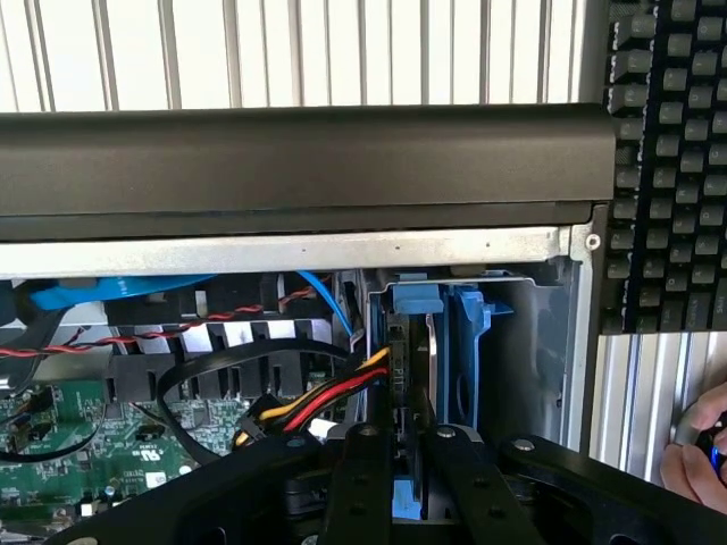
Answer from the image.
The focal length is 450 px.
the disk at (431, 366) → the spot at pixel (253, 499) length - 8.8 centimetres.
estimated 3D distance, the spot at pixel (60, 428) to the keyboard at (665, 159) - 43.5 centimetres.
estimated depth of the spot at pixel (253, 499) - 9.0 centimetres.
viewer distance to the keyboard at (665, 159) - 27.7 centimetres.
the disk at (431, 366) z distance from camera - 16.4 centimetres.
